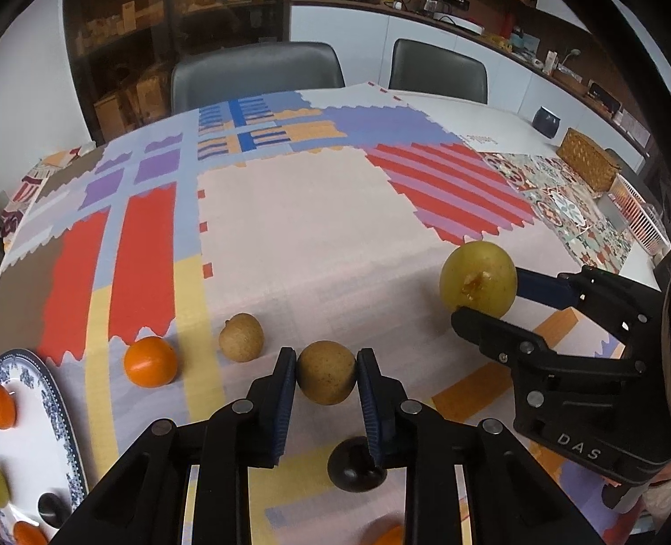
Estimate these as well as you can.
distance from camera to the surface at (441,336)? about 17.0 cm
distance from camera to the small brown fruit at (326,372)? about 10.3 cm
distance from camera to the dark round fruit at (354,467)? about 10.1 cm
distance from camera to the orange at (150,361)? about 11.7 cm
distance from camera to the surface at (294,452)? about 12.1 cm
